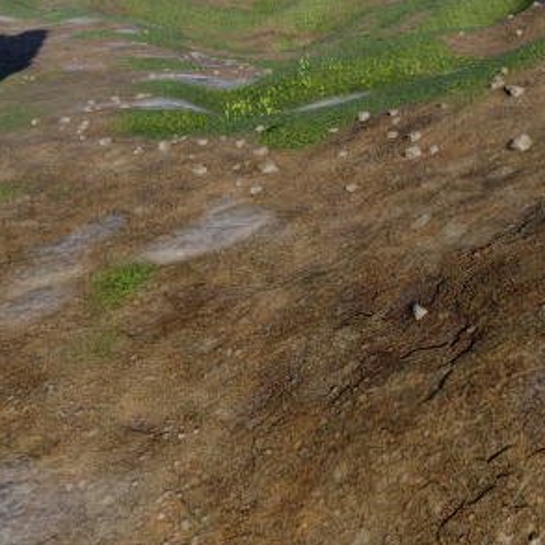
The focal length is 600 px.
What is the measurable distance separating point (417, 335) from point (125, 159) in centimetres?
936

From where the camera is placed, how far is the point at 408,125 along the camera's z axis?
35.5ft

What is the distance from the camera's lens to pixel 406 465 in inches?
189

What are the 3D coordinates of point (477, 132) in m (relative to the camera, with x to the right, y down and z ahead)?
(3.42, -2.33, 9.34)

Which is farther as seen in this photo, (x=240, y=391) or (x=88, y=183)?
(x=88, y=183)

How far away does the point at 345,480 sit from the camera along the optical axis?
5.12m

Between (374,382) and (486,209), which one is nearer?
(374,382)

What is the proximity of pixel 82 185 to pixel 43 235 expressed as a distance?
188 centimetres

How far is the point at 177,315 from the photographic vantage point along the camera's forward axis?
8317mm

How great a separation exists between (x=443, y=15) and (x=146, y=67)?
21.5m

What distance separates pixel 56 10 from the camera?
4836 cm

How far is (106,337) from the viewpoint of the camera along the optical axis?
27.2 feet

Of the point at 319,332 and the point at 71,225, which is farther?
the point at 71,225

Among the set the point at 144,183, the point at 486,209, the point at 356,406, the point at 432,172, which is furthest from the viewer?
the point at 144,183

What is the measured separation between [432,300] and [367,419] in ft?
4.93

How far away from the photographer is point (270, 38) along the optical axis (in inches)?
2040

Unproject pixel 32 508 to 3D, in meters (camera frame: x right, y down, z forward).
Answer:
(-2.18, 2.17, 6.37)

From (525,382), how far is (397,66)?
15.6 meters

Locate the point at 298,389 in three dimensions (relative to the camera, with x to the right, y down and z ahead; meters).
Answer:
(0.31, 1.17, 6.30)

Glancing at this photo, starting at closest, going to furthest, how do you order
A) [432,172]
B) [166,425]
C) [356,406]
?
[356,406] → [166,425] → [432,172]

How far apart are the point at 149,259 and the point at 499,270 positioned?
18.5 feet

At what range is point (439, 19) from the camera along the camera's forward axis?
1485 inches

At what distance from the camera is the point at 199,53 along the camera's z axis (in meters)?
36.5
